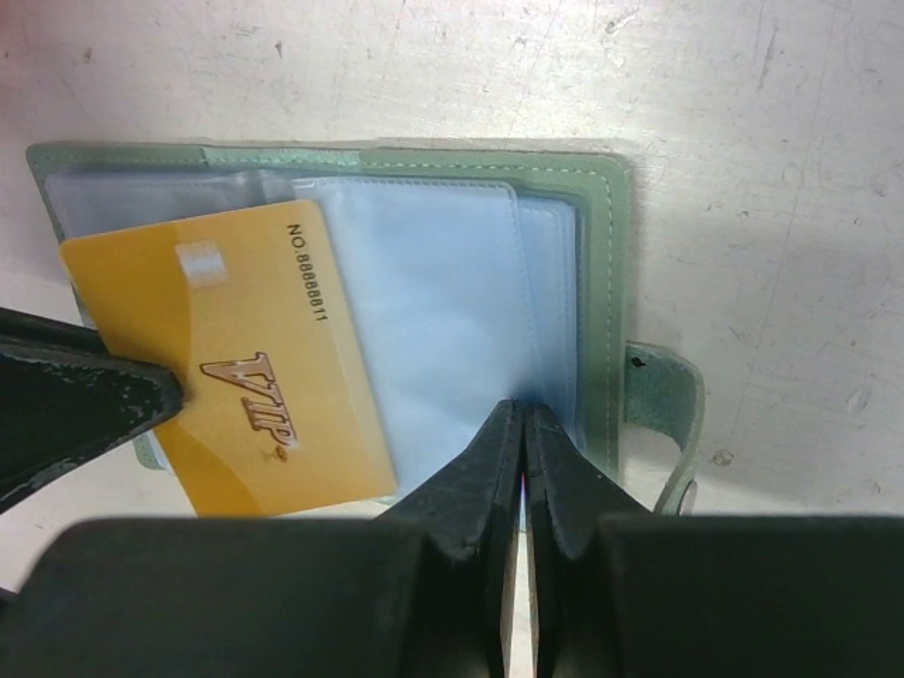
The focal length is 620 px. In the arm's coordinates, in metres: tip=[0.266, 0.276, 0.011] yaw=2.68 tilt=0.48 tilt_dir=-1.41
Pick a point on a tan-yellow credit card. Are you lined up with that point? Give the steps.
Tan-yellow credit card: at (208, 290)
Where the gripper would land: (529, 401)
Gap right in the image ≈ -0.068 m
Gap up in the image ≈ 0.031 m
Image right, in the arm's axes = (cos(yaw), sin(yaw)) = (cos(2.68), sin(2.68)) = (-0.895, 0.445)
Image up, in the arm's axes = (-sin(yaw), cos(yaw)) = (-0.445, -0.895)
Move = gap right × image right + gap up × image up = -0.068 × (-0.895, 0.445) + 0.031 × (-0.445, -0.895) = (0.047, -0.058) m
New position = tip + move = (0.266, 0.276) + (0.047, -0.058) = (0.313, 0.218) m
Length of the move = √(0.047² + (-0.058)²) = 0.075 m
Lined up (within 0.02 m)? 0.075 ≥ 0.02, so no
